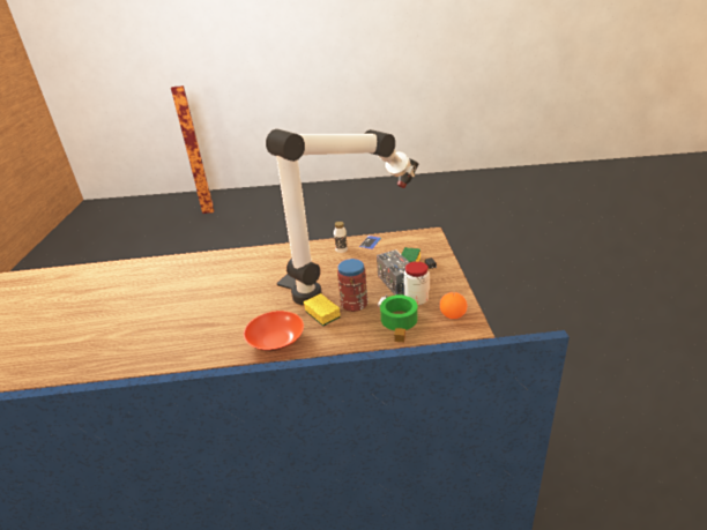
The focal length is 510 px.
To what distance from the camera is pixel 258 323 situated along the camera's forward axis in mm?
1435

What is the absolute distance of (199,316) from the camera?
1526 mm

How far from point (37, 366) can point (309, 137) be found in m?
0.970

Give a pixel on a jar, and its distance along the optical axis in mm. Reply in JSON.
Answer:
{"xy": [416, 282], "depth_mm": 1445}

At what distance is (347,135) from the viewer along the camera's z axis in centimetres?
142.3

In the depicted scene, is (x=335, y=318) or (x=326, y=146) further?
(x=335, y=318)

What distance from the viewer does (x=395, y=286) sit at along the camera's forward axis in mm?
1518

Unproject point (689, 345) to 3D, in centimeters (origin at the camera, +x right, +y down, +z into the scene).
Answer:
(149.2, 35.9, 224.6)

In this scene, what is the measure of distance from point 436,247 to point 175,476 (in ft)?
3.604

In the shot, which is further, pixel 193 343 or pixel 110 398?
pixel 193 343

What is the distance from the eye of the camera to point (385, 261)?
156.3 centimetres

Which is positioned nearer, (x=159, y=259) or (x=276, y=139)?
(x=276, y=139)

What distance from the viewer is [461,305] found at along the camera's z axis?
138.8cm

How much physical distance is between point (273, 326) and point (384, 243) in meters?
0.568

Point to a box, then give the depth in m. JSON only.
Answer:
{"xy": [392, 270], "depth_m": 1.515}

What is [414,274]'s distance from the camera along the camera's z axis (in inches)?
56.50

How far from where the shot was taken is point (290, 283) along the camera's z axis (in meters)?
1.629

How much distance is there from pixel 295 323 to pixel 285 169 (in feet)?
1.414

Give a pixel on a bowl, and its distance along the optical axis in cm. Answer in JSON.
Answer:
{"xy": [273, 330], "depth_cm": 143.6}

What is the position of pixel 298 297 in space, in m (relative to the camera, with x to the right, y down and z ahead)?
(-0.165, 0.097, 1.519)
